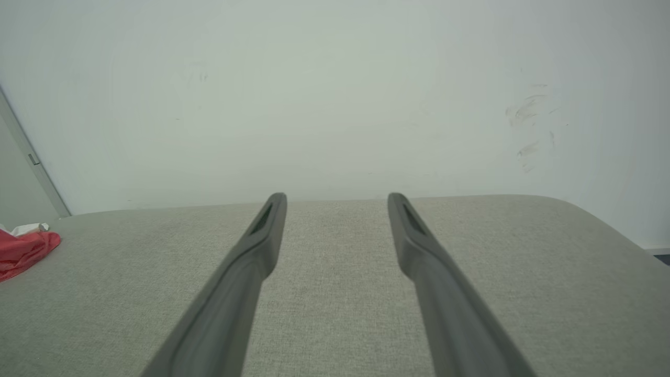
Q1. Let me know the depth of the surface at x=439, y=14.
A. 11.7 cm
B. 24.3 cm
C. 104.8 cm
D. 50.5 cm
A1. D. 50.5 cm

Q2. How far into the scene is the surface at x=82, y=63, counting from the camera?
A. 123.8 cm
B. 32.0 cm
C. 62.9 cm
D. 16.3 cm
A2. C. 62.9 cm

Q3. camera-to-surface at x=498, y=232 minus camera-to-surface at x=142, y=325?
A. 9.0 cm
B. 4.4 cm
A3. A. 9.0 cm

Q4. what depth is the surface at x=167, y=99 at
A. 64.4 cm
B. 141.1 cm
A4. A. 64.4 cm

Q5. How far is it from the surface at x=82, y=63 over to the surface at x=498, y=232?
A. 100.2 cm
B. 165.8 cm
A5. A. 100.2 cm

